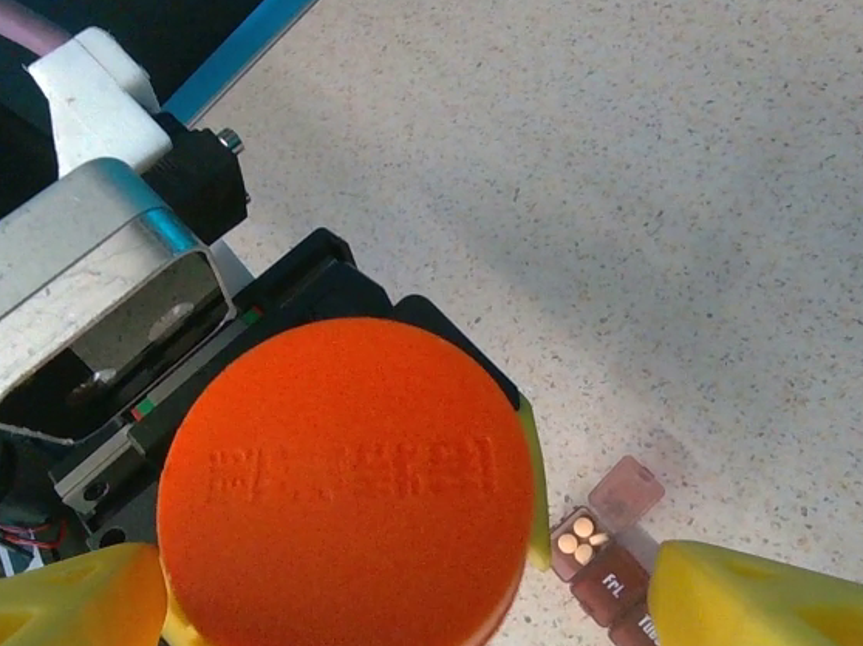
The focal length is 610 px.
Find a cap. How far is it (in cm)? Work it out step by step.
Location: (341, 504)
Edges: (216, 379), (491, 636)
Size in pixels = sqrt((491 - 216)^2 + (636 - 379)^2) = 376 px
Physical size: about 4.9 cm
Depth = focal length * physical size / size in pixels = 610 * 4.9 / 376 = 7.9 cm
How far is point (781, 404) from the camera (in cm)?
34.2
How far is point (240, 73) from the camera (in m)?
0.633
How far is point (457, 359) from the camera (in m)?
0.084
